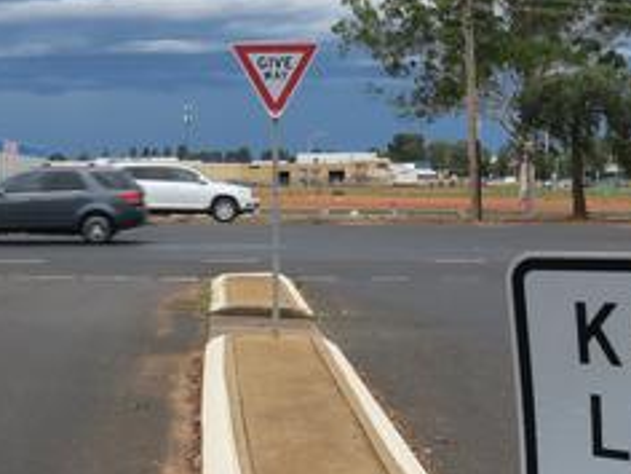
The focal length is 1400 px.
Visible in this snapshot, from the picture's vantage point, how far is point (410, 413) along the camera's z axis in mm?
9527

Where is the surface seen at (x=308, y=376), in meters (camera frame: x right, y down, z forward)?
(-0.05, 1.01, 10.26)

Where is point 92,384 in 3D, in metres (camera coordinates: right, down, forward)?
(-1.66, 1.10, 10.38)

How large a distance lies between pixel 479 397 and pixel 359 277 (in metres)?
10.9

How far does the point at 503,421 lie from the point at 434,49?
36836 mm

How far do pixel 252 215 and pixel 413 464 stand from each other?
35.1 metres

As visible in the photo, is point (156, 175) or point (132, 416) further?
point (156, 175)

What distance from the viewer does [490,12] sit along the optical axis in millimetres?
44662

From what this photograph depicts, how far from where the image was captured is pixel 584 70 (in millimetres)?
43531

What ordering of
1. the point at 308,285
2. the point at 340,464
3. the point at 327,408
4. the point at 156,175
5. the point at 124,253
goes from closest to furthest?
the point at 340,464, the point at 327,408, the point at 308,285, the point at 124,253, the point at 156,175

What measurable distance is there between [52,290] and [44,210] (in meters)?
10.4

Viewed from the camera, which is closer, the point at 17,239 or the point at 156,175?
the point at 17,239

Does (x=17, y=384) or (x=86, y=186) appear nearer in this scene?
(x=17, y=384)

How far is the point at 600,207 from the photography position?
5467cm

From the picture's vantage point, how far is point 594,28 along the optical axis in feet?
151

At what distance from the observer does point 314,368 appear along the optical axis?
10658 millimetres

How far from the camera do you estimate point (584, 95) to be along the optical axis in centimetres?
4323

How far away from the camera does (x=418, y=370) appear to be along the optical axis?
11.5 meters

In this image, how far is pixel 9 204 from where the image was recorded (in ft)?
91.7

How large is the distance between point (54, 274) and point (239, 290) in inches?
202

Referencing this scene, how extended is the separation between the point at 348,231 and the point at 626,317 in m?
34.3

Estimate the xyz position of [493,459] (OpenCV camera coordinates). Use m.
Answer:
(1.00, 1.26, 8.07)

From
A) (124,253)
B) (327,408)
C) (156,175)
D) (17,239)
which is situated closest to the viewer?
(327,408)
